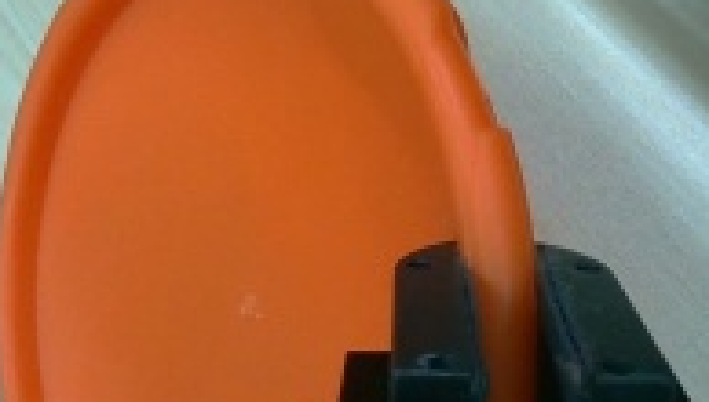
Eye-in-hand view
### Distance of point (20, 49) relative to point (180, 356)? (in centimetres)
11.6

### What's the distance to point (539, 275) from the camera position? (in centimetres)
9.1

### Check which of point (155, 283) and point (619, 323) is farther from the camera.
point (155, 283)

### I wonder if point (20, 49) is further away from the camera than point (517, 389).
Yes.

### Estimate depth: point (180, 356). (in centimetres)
16.3

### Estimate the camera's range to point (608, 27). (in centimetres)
17.6

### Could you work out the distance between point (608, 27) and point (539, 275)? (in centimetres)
10.4

